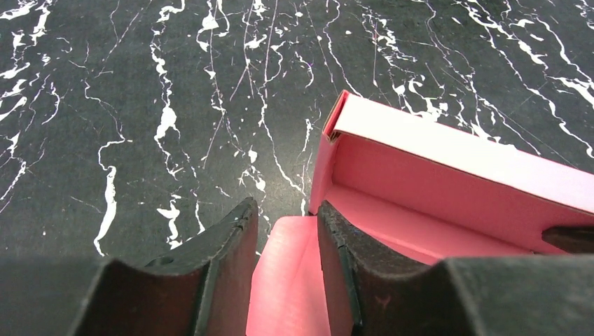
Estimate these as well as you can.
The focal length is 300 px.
Of the point at (396, 50) and the point at (146, 155), the lower depth value goes to the point at (146, 155).
Subtracting the depth of the point at (312, 156) from that of the point at (46, 34) gives 5.2 cm.
Of the point at (344, 33) and the point at (131, 302), the lower depth value goes to the point at (131, 302).
The segment joining the point at (312, 156) and the point at (396, 50) has a length of 12.7 cm.
The point at (393, 89) lies at roughly 23.1 cm from the camera.
